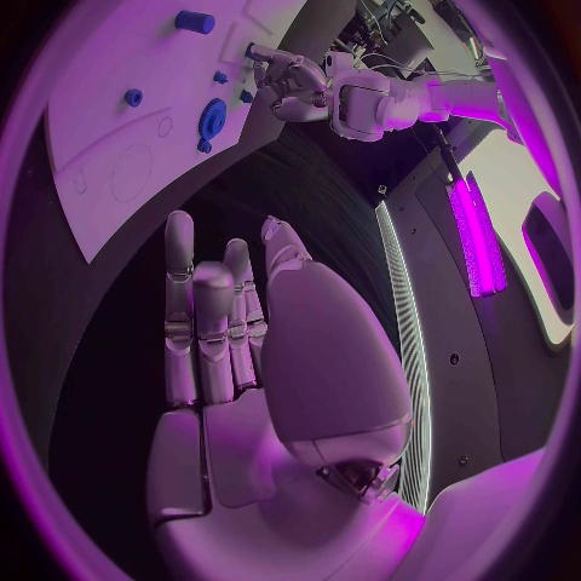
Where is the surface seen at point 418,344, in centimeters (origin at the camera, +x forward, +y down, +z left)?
(119.2, 40.3, -122.6)

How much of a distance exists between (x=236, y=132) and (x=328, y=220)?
3.917ft

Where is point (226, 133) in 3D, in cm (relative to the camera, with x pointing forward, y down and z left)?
(28.6, -27.7, 13.0)

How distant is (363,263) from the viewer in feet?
4.947

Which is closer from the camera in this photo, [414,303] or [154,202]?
[154,202]

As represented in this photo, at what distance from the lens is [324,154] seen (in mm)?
2211

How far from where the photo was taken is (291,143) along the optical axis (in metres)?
1.615

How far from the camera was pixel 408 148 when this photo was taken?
1867 mm

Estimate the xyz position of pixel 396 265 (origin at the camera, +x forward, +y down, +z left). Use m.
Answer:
(1.790, -0.249, -1.401)

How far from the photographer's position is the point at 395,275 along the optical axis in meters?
1.751

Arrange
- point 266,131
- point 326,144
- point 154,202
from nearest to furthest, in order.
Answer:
point 154,202
point 266,131
point 326,144

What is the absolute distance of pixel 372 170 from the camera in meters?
2.262

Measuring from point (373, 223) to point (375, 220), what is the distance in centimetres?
23.4

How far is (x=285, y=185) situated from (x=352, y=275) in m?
0.800

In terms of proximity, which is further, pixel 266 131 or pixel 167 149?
pixel 266 131

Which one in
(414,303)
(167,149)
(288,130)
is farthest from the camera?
(288,130)

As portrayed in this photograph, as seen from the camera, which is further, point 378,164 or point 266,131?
point 378,164

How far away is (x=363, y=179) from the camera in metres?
2.391

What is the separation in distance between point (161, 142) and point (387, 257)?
243.4cm

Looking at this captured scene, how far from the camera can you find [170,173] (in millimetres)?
201

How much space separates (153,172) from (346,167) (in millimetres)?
2896

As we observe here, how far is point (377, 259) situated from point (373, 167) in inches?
58.89

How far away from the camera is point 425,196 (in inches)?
65.52
